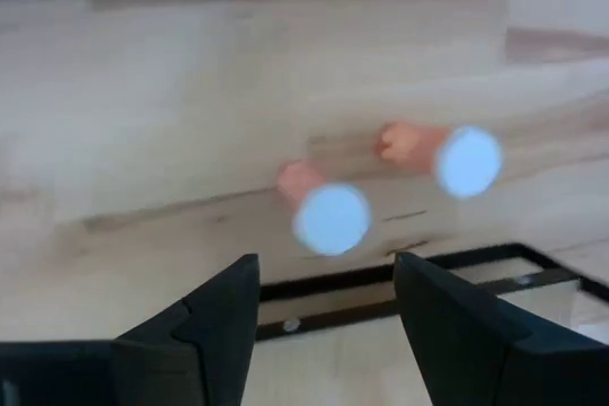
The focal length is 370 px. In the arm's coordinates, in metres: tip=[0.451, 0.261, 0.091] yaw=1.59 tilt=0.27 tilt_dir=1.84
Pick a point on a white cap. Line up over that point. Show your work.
White cap: pixel (333, 218)
Going straight down, the gripper lands at: (305, 243)
Gap right in the image ~ 0.010 m
Gap up in the image ~ 0.009 m
Image right, in the arm's axes = (cos(yaw), sin(yaw)) = (cos(1.59), sin(1.59)) = (-0.019, 1.000)
Image up, in the arm's axes = (-sin(yaw), cos(yaw)) = (-1.000, -0.019)
Move = gap right * image right + gap up * image up = 0.010 * (-0.019, 1.000) + 0.009 * (-1.000, -0.019) = (-0.009, 0.010) m
New position = tip + move = (0.451, 0.261) + (-0.009, 0.010) = (0.442, 0.271) m
Distance to move = sqrt((-0.009)**2 + 0.010**2) = 0.013 m
Already lined up (within 0.02 m)? 0.013 < 0.02, so yes
